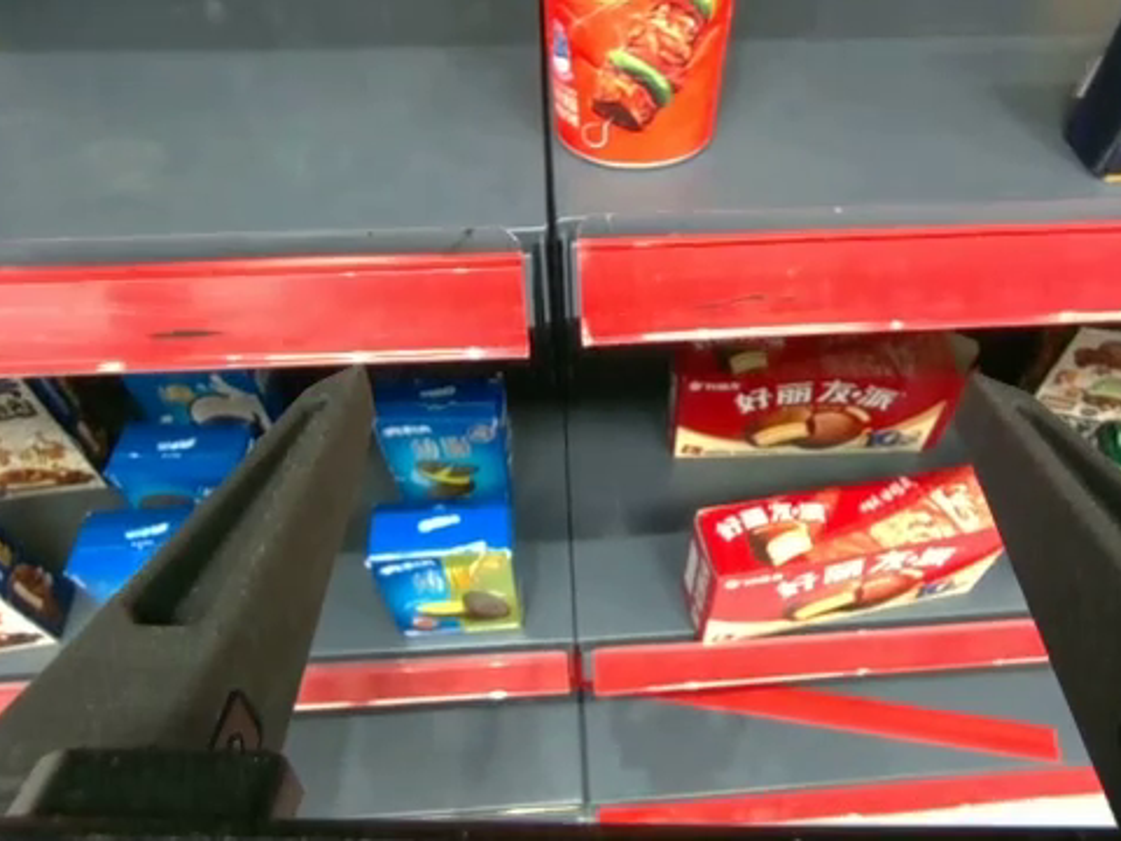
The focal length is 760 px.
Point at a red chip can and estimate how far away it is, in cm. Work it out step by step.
Location: (636, 50)
Edge pixels: (552, 84), (720, 84)
Apparent size = 720 − 552 = 168 px
Real size ≈ 6.8 cm
Distance from the camera = focal length × real size / apparent size = 760 × 6.8 / 168 = 30.8 cm
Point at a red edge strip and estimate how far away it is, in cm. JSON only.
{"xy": [916, 795], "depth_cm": 98.2}
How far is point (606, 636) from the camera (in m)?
0.639
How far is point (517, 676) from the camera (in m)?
0.644
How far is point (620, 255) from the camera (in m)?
0.300
